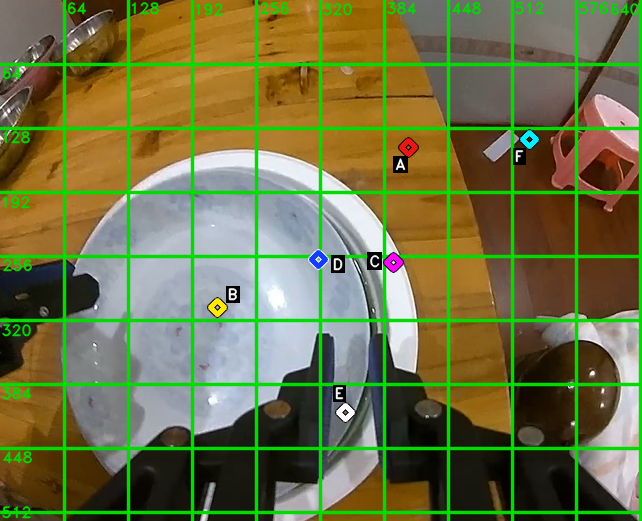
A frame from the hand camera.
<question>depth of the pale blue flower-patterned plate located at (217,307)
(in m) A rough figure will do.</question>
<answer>0.18 m</answer>
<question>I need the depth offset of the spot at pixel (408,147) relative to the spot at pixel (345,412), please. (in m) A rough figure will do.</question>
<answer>0.08 m</answer>
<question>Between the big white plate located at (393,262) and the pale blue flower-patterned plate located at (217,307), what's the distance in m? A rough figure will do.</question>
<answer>0.10 m</answer>
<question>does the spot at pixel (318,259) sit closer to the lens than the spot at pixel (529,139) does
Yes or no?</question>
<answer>Yes</answer>
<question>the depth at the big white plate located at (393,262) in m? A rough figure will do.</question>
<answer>0.17 m</answer>
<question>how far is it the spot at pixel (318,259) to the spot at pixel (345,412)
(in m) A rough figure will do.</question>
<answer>0.07 m</answer>
